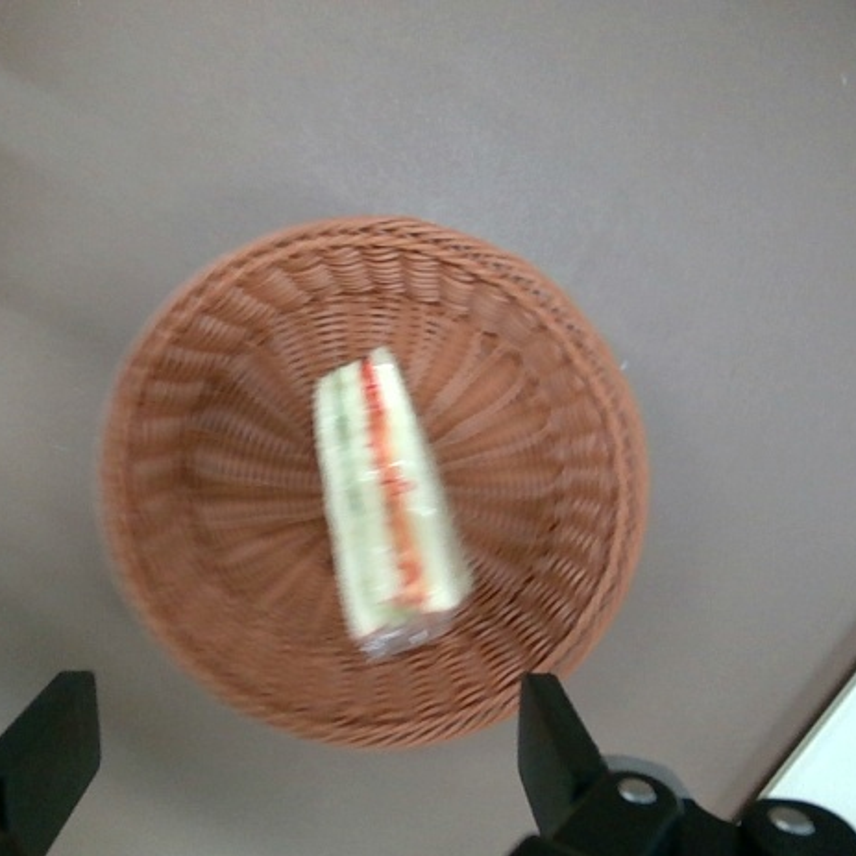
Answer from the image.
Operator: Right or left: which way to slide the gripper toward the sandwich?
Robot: Right
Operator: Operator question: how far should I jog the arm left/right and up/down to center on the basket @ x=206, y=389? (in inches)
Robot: 3.1 in left, 1.8 in up
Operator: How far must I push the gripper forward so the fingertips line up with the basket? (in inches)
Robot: 10.3 in
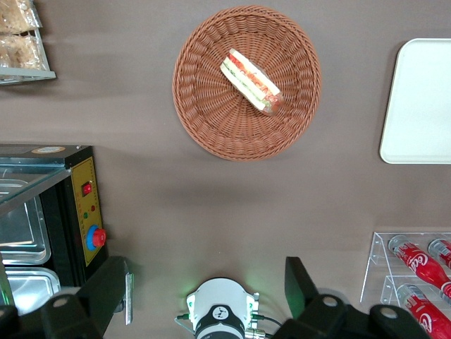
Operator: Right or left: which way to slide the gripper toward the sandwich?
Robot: Right
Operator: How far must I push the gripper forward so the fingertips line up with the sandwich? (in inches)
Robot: 14.1 in
